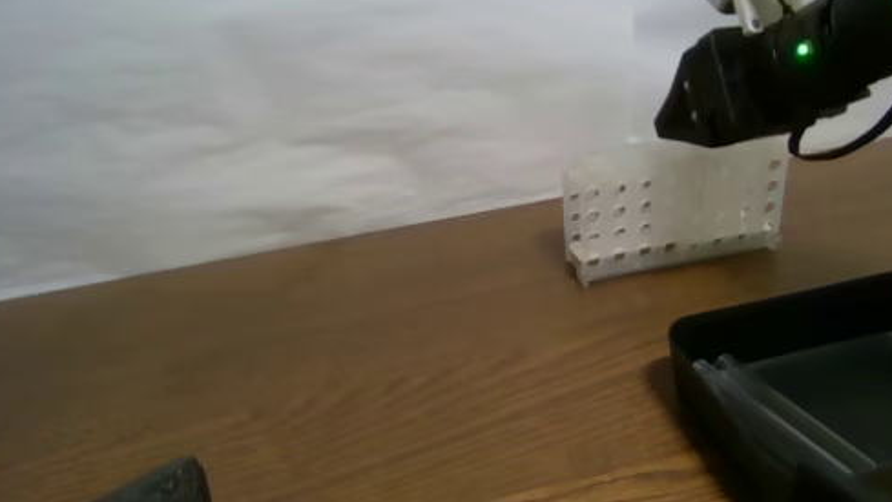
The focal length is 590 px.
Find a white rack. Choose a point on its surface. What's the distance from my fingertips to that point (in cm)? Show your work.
Where the fingertips would meet: pixel (494, 496), depth ≈ 9.6 cm
White rack: pixel (670, 203), depth ≈ 47.3 cm
Ahead = object depth - fingertip depth = 47.3 - 9.6 = 37.7 cm
Right of the fingertips ≈ 14.2 cm
Down from the fingertips ≈ -9.5 cm
Straight-line distance = √(ahead² + right² + down²) = √(37.7² + 14.2² + (-9.5)²) = 41.4 cm
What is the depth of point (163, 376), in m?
0.444
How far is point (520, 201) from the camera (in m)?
0.653
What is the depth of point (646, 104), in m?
0.632
